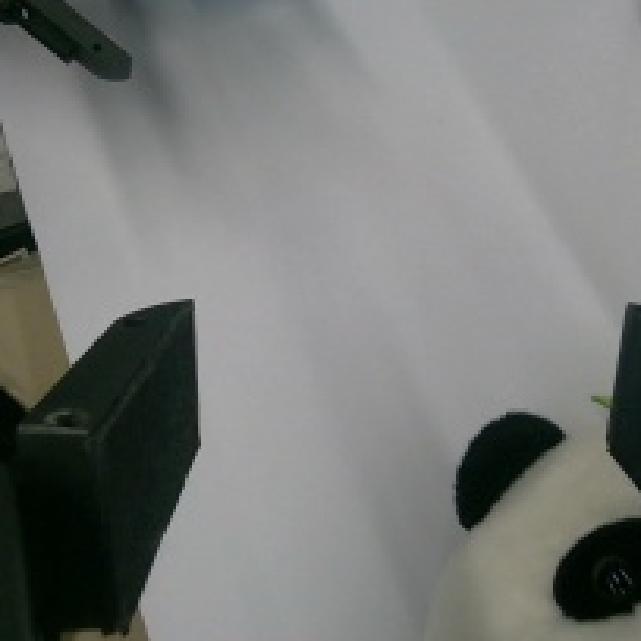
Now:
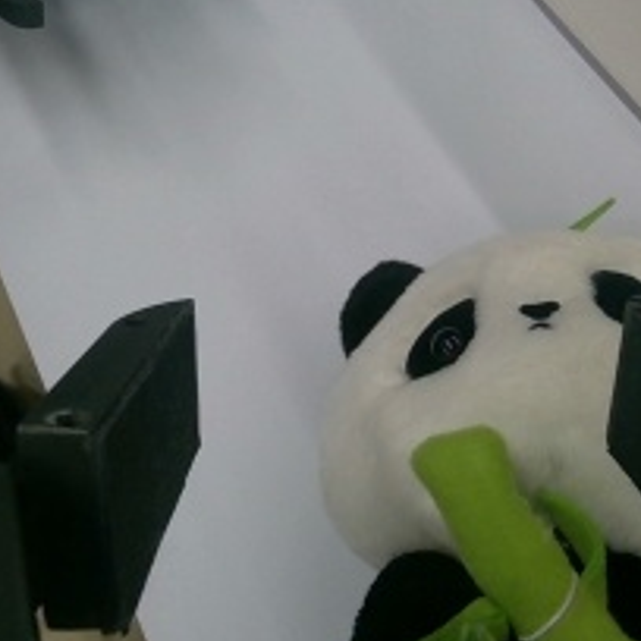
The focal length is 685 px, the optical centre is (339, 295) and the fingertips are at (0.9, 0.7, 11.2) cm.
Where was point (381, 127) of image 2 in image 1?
[494, 214]
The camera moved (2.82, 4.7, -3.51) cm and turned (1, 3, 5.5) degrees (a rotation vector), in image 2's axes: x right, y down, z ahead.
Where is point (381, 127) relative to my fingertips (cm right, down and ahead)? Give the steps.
In image 1: (494, 214)
Lens distortion: small
Corrected for the turn = (494, 214) rotated by (-1, -3, -5.5) degrees = (449, 214)
Parallax in y = 214 - 127 = 87 px
Pixels from centre = 214 - 295 = -81 px
Depth = (focal length × move down - pixels from centre × move ahead) / parallax = (685 × 4.7 - (-81) × (-3.51)) / 87 = (3219.5 - 284.31) / 87 = 2935.19 / 87 = 33.7 cm
Right of the camera = (x - centre x) × depth / focal length = (381 - 339) × 33.7 / 685 = 2.1 cm
Down from the camera = (y - centre y) × depth / focal length = (127 - 295) × 33.7 / 685 = -8.3 cm
From the fingertips = (right, down, depth) - fingertips = (2.1, -8.3, 33.7) - (0.9, 0.7, 11.2) = (1.2, -9.0, 22.5) cm
If I closed now, would that point be between the fingertips? no
